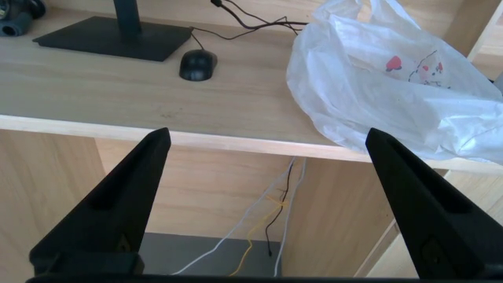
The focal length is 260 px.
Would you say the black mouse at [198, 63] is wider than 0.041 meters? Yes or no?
Yes.
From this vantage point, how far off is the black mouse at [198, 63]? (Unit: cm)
39.8 centimeters.
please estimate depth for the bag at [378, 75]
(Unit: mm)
251 millimeters.
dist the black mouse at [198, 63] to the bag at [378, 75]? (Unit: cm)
26.1 centimeters.
